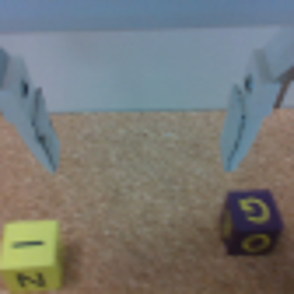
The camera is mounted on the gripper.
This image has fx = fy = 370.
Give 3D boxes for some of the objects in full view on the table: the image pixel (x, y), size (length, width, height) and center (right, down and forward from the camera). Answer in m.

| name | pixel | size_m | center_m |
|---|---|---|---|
| purple cube | [250, 222] | [0.036, 0.035, 0.036] | [0.076, 0.058, 0.277] |

